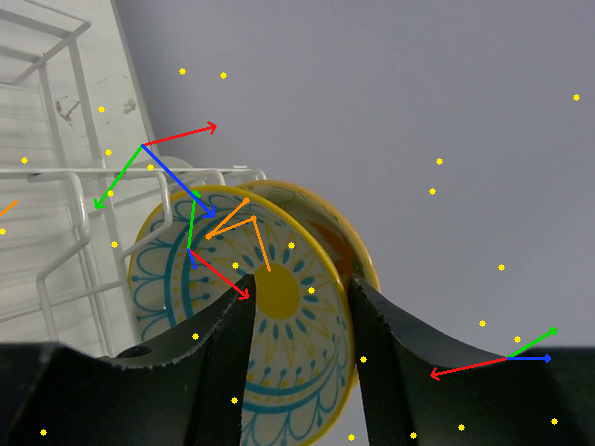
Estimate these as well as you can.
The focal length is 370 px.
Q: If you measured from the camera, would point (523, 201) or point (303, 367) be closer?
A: point (303, 367)
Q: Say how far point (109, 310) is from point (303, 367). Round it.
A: 30 centimetres
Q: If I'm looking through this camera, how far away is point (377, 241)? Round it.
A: 41 centimetres
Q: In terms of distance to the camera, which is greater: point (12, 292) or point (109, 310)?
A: point (109, 310)
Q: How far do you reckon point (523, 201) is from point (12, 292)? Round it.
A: 47 centimetres
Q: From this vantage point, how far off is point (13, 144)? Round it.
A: 34 centimetres
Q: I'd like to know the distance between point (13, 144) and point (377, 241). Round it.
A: 38 centimetres
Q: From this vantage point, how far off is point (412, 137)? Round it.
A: 37 centimetres
